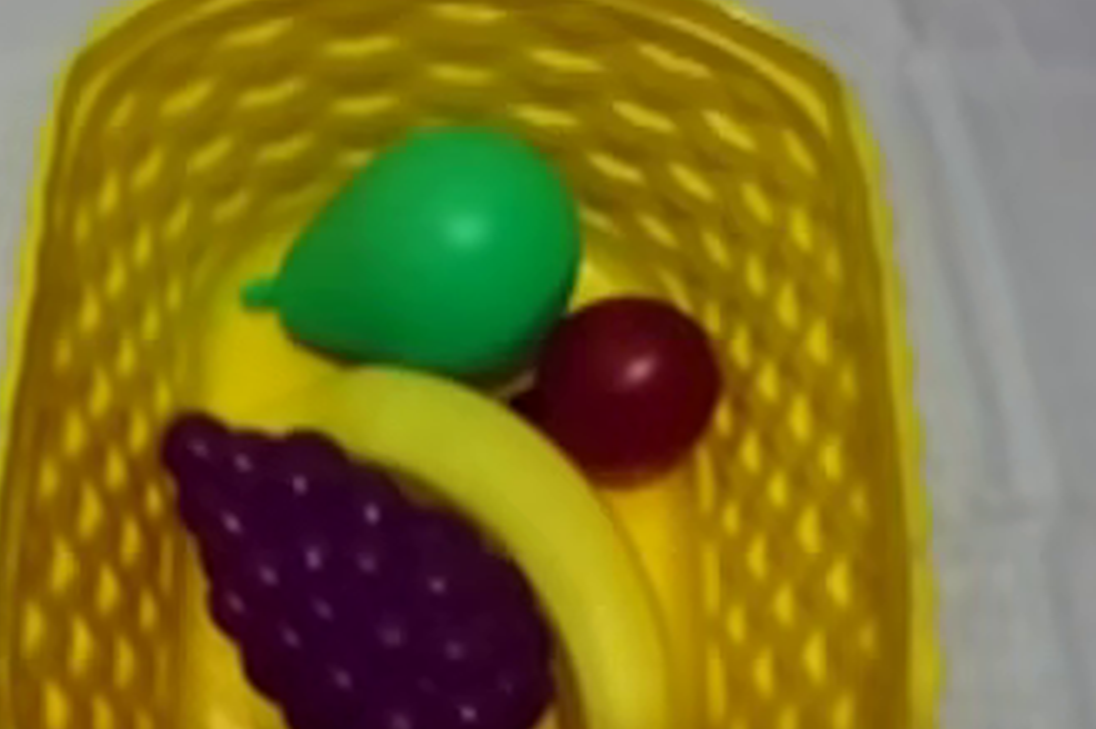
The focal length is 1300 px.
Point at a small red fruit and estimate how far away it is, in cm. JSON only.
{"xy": [627, 381], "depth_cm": 30.8}
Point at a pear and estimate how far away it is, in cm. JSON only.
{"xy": [434, 244], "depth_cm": 29.6}
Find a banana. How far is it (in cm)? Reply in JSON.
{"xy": [584, 597], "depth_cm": 29.1}
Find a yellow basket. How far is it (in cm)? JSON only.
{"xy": [51, 347], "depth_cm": 24.7}
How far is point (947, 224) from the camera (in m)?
0.38
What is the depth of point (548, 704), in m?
0.29
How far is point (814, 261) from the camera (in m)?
0.29
